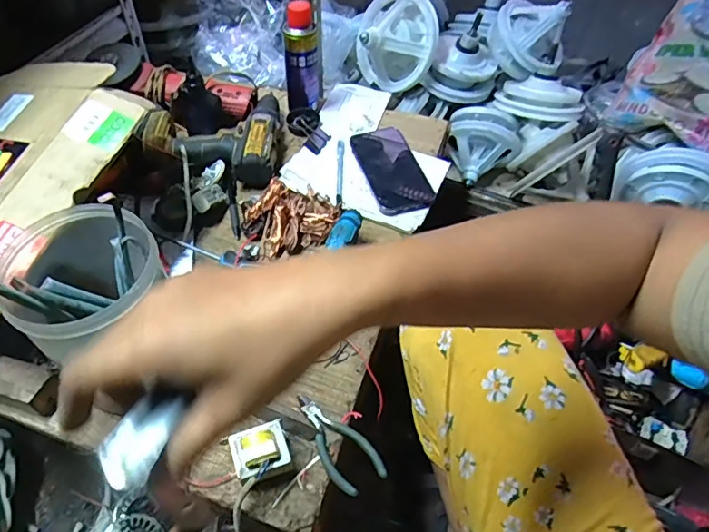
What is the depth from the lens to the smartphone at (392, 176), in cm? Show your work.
Opposite edges: (374, 131), (412, 211)
Actual span parallel to the image plane ~ 12.6 cm
Span in the image = sqrt((412 - 374)**2 + (211 - 131)**2) = 89 px
Focal length ~ 500 px
Depth = focal length * actual span / span in the image = 500 * 12.6 / 89 = 70.8 cm
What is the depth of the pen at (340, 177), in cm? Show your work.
Opposite edges: (340, 139), (339, 206)
Actual span parallel to the image plane ~ 9.7 cm
Span in the image = sqrt((340 - 339)**2 + (206 - 139)**2) = 67 px
Depth = focal length * actual span / span in the image = 500 * 9.7 / 67 = 72.4 cm
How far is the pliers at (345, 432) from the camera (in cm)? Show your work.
Opposite edges: (298, 396), (358, 494)
Actual span parallel to the image plane ~ 11.3 cm
Span in the image = sqrt((358 - 298)**2 + (494 - 396)**2) = 115 px
Depth = focal length * actual span / span in the image = 500 * 11.3 / 115 = 49.1 cm
